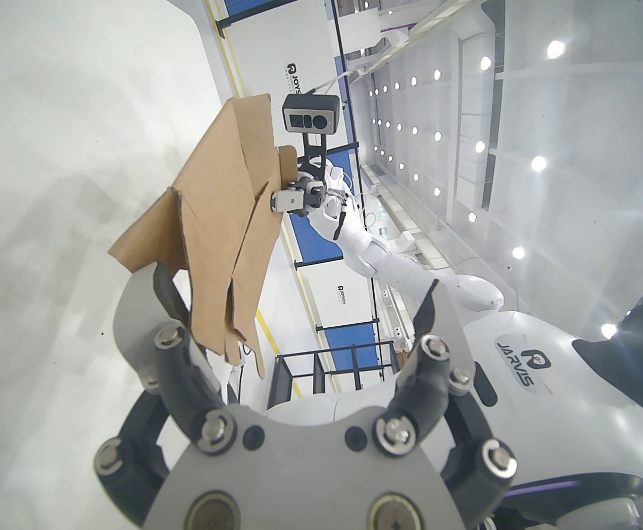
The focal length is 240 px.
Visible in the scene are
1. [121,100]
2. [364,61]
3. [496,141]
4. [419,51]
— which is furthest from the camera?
[364,61]

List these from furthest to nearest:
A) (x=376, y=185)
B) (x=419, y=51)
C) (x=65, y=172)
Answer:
(x=376, y=185)
(x=419, y=51)
(x=65, y=172)

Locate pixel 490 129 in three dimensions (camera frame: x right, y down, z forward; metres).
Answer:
(3.149, -2.399, 3.923)

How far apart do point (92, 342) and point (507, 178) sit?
5.398 metres

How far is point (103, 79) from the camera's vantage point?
0.243m

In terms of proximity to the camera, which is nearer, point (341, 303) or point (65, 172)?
point (65, 172)

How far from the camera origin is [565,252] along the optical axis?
128.49 inches

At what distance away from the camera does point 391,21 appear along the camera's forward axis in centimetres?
418.9

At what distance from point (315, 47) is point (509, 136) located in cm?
343.3

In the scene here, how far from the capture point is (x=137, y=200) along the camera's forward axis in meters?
0.279

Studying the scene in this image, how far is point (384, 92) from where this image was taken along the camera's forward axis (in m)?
6.103

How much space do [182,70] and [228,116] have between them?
16.04 inches

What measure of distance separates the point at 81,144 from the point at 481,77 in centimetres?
561.8

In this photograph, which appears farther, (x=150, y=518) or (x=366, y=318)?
(x=366, y=318)

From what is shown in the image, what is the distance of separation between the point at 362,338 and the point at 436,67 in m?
5.531

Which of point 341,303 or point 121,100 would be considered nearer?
point 121,100

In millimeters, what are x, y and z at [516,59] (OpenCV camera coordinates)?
(2975, -2983, 3050)

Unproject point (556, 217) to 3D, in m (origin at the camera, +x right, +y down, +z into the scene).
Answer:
(3.643, -0.764, 3.272)

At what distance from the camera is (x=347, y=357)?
11.183ft

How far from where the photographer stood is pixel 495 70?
3451 mm

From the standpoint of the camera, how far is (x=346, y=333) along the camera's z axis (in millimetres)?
4070

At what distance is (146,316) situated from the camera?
0.287ft

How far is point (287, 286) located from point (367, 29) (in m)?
4.987
